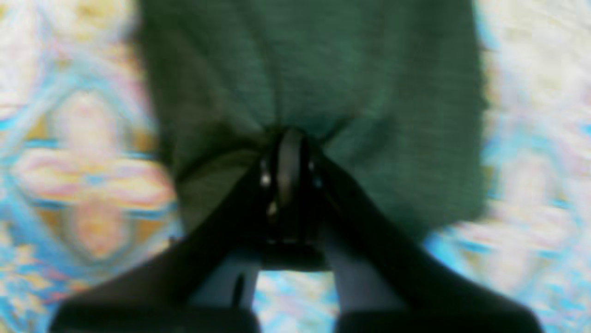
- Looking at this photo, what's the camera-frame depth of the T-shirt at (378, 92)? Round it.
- 0.13 meters.
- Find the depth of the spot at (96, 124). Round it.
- 0.13 meters.
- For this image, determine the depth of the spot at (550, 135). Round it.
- 0.15 meters.
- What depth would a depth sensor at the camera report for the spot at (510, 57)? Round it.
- 0.14 meters.
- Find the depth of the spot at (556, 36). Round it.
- 0.14 meters.
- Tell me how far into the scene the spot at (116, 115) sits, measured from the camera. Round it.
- 0.13 meters.
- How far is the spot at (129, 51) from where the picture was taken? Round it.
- 0.12 meters.
